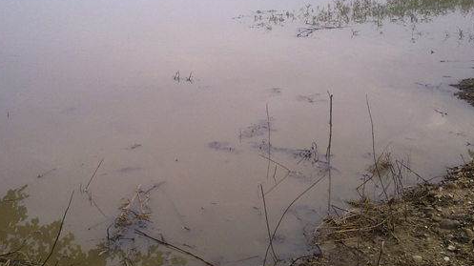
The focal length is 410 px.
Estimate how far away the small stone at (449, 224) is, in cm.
286.8
